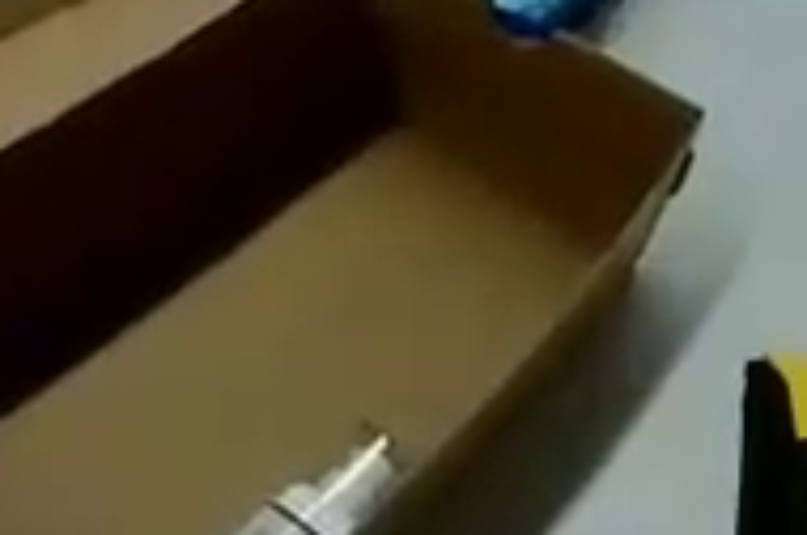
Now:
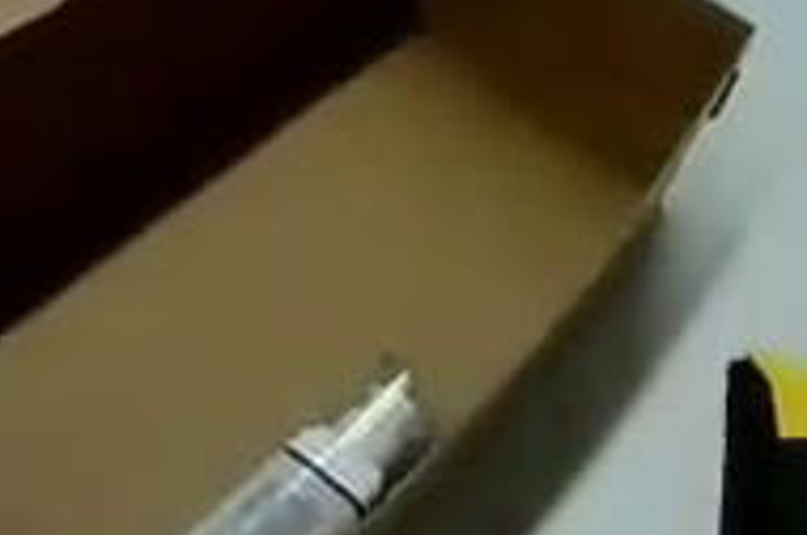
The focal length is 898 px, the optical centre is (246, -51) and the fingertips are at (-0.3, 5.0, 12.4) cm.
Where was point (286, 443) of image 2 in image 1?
[273, 500]
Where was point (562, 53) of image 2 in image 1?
[530, 140]
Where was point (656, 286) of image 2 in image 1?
[625, 347]
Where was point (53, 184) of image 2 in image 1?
[66, 270]
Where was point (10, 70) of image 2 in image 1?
[30, 166]
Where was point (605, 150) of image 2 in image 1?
[571, 227]
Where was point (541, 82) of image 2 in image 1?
[513, 167]
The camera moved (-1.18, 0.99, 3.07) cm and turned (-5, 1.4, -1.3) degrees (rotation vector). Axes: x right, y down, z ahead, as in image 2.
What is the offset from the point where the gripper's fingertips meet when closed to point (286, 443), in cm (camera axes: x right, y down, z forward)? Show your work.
In image 1: (273, 500)
Lens distortion: too large to triangulate
Depth ≈ 23.3 cm
Right of the camera ≈ 1.2 cm
Down from the camera ≈ 14.4 cm
From the fingertips = (right, down, depth) - fingertips = (1.2, 14.4, 23.3) - (-0.3, 5.0, 12.4) = (1.5, 9.4, 10.9) cm
Would closing now pinch that exact spot? no
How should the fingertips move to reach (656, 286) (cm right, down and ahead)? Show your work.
In image 1: (625, 347)
Lens distortion: large, but it has little effect on this depth
Corrected for the turn = (625, 347) rotated by (5, -1.4, 1.3) degrees = (579, 261)
Disparity in x = 579 - 656 = -77 px
Pixels from centre = 579 - 246 = 333 px
Depth = (focal length · move right - pixels from centre · move ahead) / disparity = (898 · (-1.18) - 333 · 3.07) / (-77) = (-1059.64 - 1022.31) / (-77) = -2081.95 / (-77) = 27.0 cm
Right of the camera ≈ 14.1 cm
Down from the camera ≈ 11.6 cm
From the fingertips = (right, down, depth) - fingertips = (14.1, 11.6, 27.0) - (-0.3, 5.0, 12.4) = (14.4, 6.6, 14.6) cm
Would closing now pinch that exact spot? no
